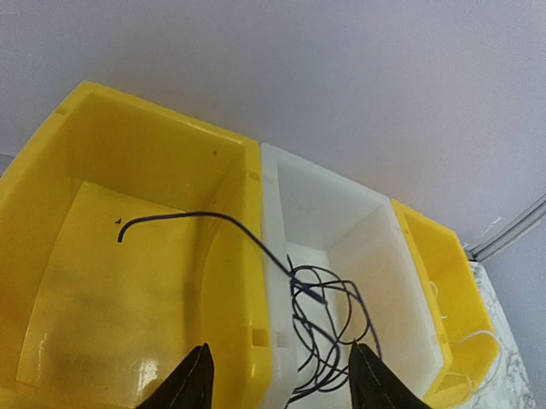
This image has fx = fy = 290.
The white bin located at x=374, y=230 is positioned to the gripper's right.
The approach depth from the fingertips to the white bin located at x=374, y=230 is about 0.129 meters.
